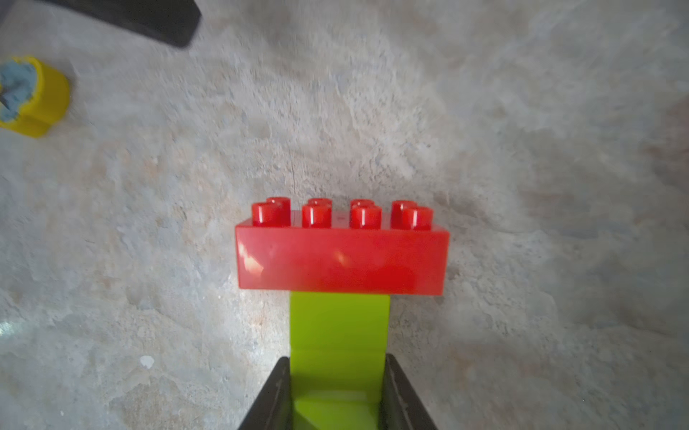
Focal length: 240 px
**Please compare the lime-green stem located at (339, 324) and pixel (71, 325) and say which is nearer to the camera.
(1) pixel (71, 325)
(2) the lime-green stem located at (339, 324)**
2

